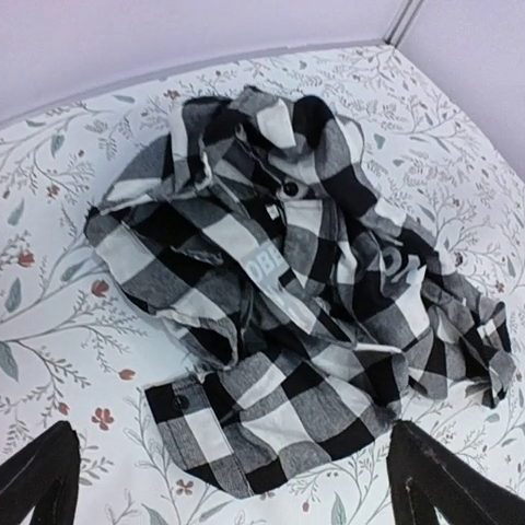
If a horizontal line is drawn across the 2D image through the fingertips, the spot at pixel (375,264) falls above it.
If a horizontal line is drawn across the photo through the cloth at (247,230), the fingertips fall below it.
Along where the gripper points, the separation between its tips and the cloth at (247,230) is 192 mm.
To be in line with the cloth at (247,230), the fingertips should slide 10 mm to the right.
